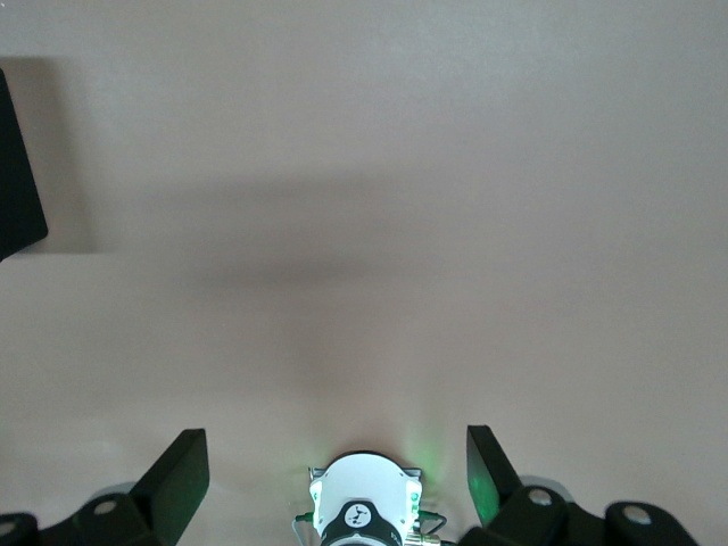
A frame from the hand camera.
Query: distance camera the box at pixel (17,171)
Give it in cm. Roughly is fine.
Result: Approximately 56 cm.
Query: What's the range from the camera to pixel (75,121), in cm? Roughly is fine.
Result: Approximately 56 cm.
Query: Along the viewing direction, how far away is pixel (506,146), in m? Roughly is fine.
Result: Approximately 0.54 m.
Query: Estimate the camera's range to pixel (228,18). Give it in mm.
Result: Approximately 511 mm.
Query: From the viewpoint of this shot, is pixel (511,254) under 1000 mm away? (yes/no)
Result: Yes.
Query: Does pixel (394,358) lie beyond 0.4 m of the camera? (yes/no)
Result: Yes.
